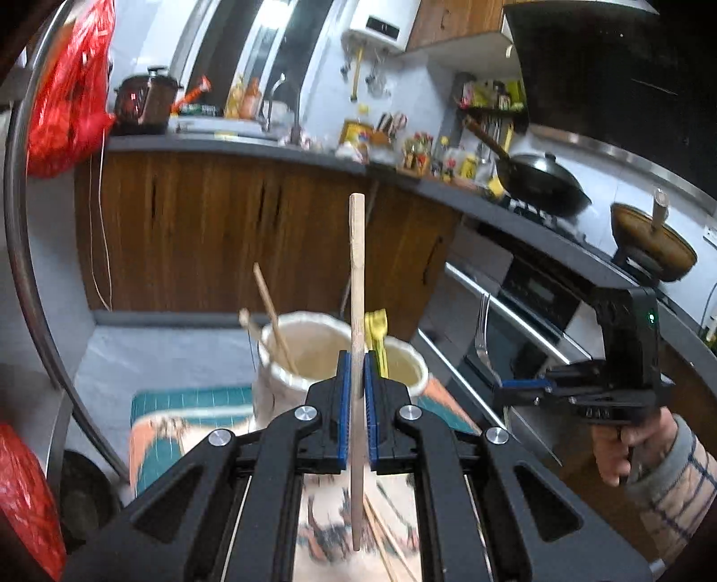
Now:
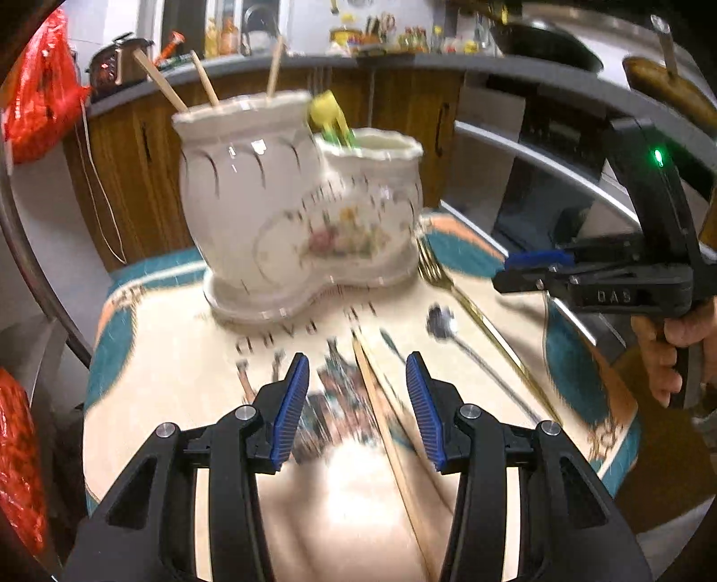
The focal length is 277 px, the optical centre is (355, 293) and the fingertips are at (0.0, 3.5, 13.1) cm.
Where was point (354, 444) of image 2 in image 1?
[362, 553]
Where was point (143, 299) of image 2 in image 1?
[186, 434]
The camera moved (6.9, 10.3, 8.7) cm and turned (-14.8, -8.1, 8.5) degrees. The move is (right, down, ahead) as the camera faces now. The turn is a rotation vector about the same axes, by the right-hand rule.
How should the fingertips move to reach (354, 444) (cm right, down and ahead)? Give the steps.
In image 1: (362, 553)
Lens distortion: too large to triangulate
Estimated depth ~ 13.8 cm
Right of the camera ~ -0.1 cm
Down from the camera ~ 8.4 cm
Offset = (right, down, depth) - fingertips = (-0.1, 8.4, 13.8) - (0.0, 3.5, 13.1) = (-0.1, 4.9, 0.7) cm
Between the fingers? no
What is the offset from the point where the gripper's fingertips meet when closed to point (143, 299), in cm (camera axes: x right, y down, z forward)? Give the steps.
In image 1: (186, 434)
Lens distortion: too large to triangulate
Estimated depth ~ 19.8 cm
Right of the camera ~ -19.4 cm
Down from the camera ~ 0.6 cm
Offset = (right, down, depth) - fingertips = (-19.4, 0.6, 19.8) - (0.0, 3.5, 13.1) = (-19.4, -2.9, 6.7) cm
Between the fingers? no
